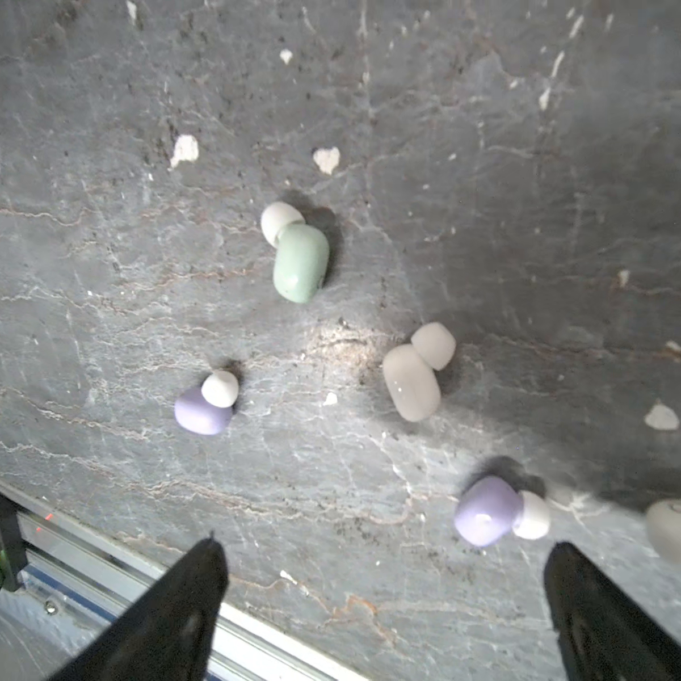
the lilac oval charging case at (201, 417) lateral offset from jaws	Left: 6.7 centimeters.
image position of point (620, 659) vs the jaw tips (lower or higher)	Lower.
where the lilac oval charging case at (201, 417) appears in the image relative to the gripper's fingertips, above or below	Above.
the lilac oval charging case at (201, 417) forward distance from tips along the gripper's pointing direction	5.3 centimeters.
